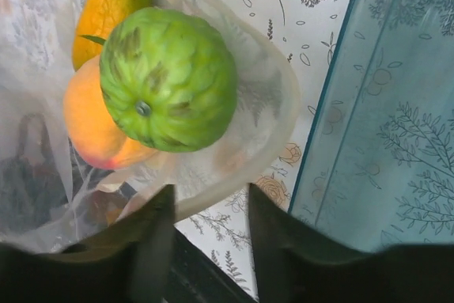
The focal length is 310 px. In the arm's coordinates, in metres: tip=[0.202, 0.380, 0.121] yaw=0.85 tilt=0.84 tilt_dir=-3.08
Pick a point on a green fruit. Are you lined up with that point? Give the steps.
Green fruit: at (168, 69)
Going straight down, the gripper lands at: (301, 143)
Error right in the picture: about -0.013 m
Error up in the picture: about 0.057 m
Picture right, in the arm's axes = (cos(yaw), sin(yaw)) = (cos(0.85), sin(0.85)) = (0.660, 0.751)
Picture up, in the arm's axes = (-sin(yaw), cos(yaw)) = (-0.751, 0.660)
Move = error right * picture right + error up * picture up = -0.013 * (0.660, 0.751) + 0.057 * (-0.751, 0.660) = (-0.051, 0.028) m
Goal = tip + move = (0.202, 0.380) + (-0.051, 0.028) = (0.151, 0.408) m
Distance to move = sqrt((-0.051)^2 + 0.028^2) = 0.058 m
Lined up (within 0.02 m)? 0.058 >= 0.02, so no
